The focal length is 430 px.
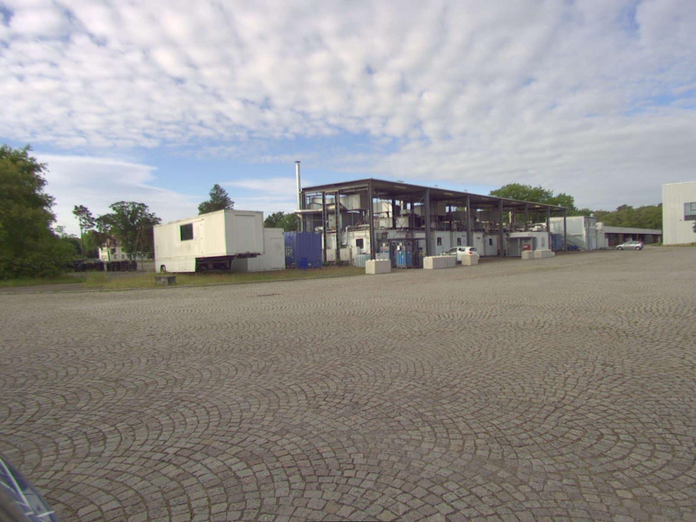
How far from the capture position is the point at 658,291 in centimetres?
1104

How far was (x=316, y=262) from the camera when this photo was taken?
1278 inches

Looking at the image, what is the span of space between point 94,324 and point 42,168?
33.7 m

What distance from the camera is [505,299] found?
435 inches

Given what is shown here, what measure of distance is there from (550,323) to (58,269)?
33097mm

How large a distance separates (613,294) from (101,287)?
23.7 m

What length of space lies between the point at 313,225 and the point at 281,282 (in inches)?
689

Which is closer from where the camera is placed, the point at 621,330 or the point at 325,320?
the point at 621,330

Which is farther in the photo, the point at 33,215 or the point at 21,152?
the point at 21,152

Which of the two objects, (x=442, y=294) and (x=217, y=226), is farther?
(x=217, y=226)

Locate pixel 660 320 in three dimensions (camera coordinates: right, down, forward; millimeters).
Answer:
(5495, 1015, 7558)

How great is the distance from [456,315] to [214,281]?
16999 mm

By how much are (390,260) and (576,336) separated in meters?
20.9

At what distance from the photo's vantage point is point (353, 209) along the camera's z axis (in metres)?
36.3

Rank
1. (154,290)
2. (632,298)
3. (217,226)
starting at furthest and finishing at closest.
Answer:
1. (217,226)
2. (154,290)
3. (632,298)

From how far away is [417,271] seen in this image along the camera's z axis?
28220mm

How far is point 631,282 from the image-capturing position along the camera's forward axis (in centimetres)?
1357

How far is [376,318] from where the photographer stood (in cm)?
922

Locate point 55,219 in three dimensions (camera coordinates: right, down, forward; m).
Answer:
(-27.55, -3.82, 41.38)

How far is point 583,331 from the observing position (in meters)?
7.28

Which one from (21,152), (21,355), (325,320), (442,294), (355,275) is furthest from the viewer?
(21,152)

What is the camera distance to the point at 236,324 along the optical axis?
9.25 meters

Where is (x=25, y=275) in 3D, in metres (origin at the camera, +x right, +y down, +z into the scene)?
(-21.49, 0.91, 29.33)
